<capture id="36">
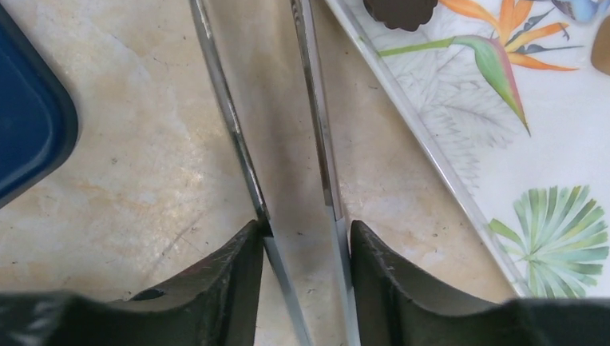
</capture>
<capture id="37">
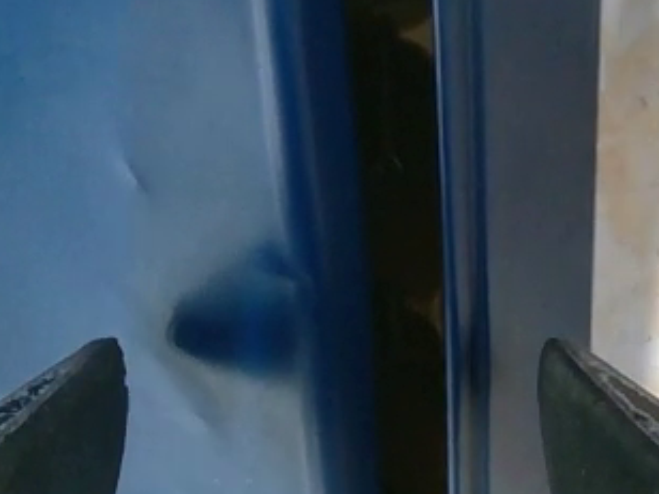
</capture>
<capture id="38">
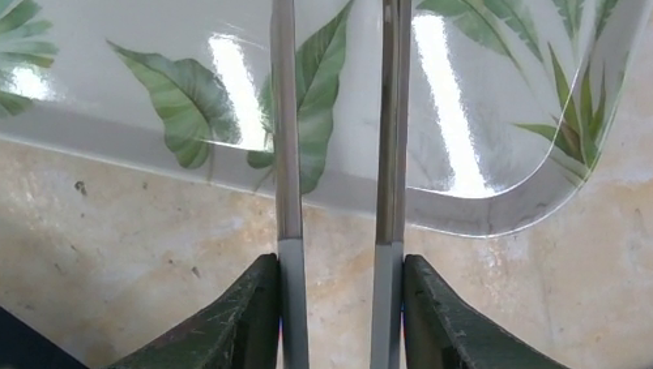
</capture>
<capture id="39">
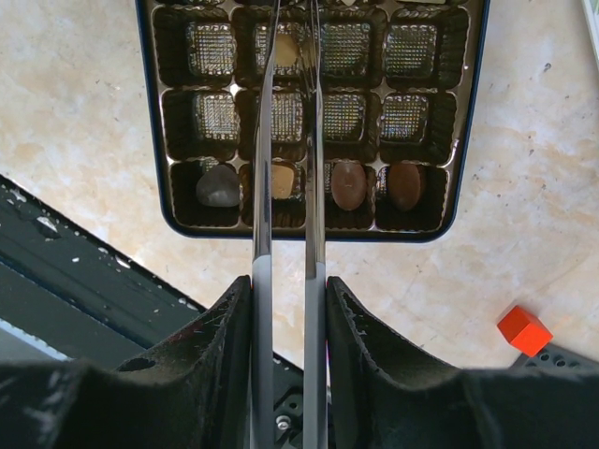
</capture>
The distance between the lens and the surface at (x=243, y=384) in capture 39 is 10.6 centimeters.
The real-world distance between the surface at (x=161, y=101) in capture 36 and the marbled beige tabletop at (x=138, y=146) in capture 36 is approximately 2.1 centimeters.
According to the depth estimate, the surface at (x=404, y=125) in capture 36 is 15.4 centimeters from the camera.
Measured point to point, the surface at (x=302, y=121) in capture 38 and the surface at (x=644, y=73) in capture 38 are 13.5 centimeters apart.
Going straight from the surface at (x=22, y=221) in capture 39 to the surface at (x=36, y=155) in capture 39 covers 5.8 centimeters.
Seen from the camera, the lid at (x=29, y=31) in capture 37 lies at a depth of 15.0 centimeters.
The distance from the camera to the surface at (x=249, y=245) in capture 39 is 32.5 centimeters.
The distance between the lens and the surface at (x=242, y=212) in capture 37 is 13.4 centimeters.
